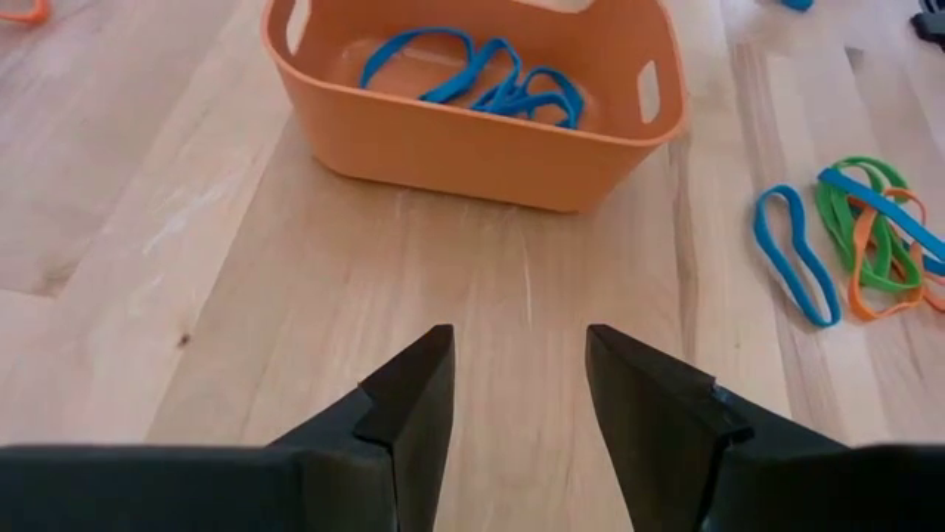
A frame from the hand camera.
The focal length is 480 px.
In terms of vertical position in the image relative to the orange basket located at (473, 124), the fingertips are further down.
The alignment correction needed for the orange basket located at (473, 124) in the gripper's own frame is 11 millimeters left and 46 millimeters up.
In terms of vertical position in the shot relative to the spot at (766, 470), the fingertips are further up.
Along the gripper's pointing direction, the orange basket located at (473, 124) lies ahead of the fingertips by 70 millimeters.
